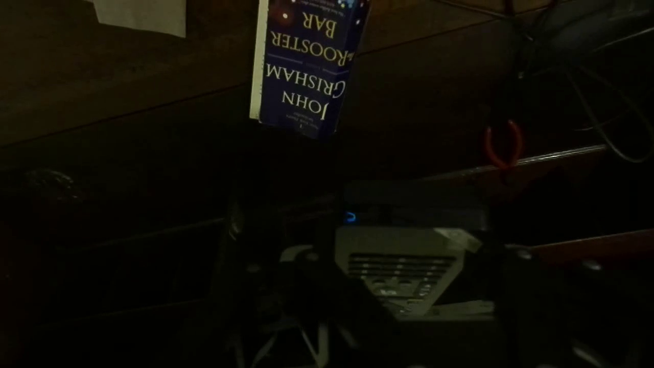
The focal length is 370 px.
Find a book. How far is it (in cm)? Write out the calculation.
Position in the image: (309, 29)
Opposite edges: (254, 61), (350, 70)
Span in pixels = sqrt((350 - 254)^2 + (70 - 61)^2) = 96 px
Physical span: about 10.1 cm
Depth = focal length * physical span / span in pixels = 370 * 10.1 / 96 = 38.9 cm
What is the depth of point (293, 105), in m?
0.415
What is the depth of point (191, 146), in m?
0.509
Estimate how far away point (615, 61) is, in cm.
42.7
